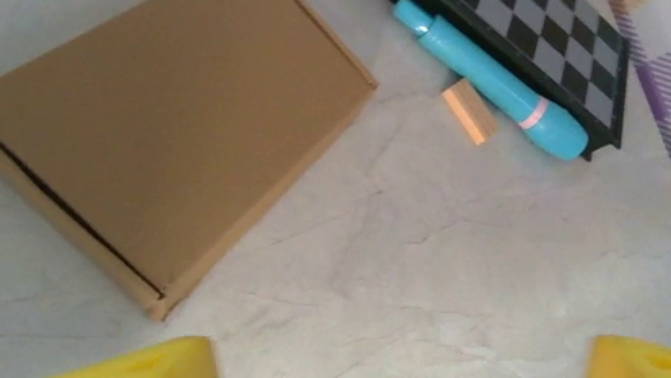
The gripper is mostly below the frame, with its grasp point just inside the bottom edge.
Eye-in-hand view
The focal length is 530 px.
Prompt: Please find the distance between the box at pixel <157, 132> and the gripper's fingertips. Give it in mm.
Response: It measures 258 millimetres.

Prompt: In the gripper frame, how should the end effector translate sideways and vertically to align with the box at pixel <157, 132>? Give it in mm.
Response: The gripper should go 138 millimetres left and 44 millimetres down.

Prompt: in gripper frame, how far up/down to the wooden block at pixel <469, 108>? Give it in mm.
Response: Shift 99 millimetres down.

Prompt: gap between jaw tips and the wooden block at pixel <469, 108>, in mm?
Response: It measures 421 millimetres.

